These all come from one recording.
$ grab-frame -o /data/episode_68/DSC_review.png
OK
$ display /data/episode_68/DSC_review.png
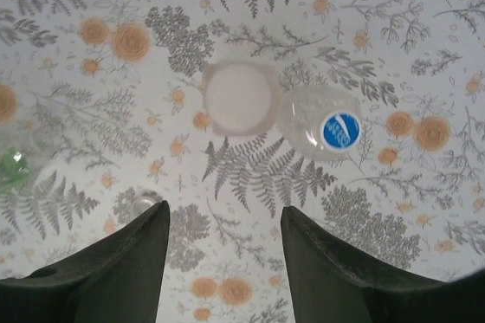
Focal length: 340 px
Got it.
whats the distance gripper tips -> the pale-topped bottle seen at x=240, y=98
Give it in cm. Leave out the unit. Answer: 25.7
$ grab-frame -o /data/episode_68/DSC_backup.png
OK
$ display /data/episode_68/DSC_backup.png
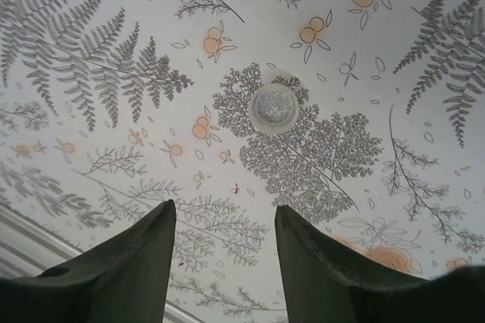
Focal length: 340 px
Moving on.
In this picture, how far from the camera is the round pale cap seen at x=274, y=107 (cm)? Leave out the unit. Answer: 23.1
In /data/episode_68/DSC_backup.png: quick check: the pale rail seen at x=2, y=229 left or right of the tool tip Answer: left
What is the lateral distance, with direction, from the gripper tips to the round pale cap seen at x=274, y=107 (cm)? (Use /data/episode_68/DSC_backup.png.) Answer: right: 3.3
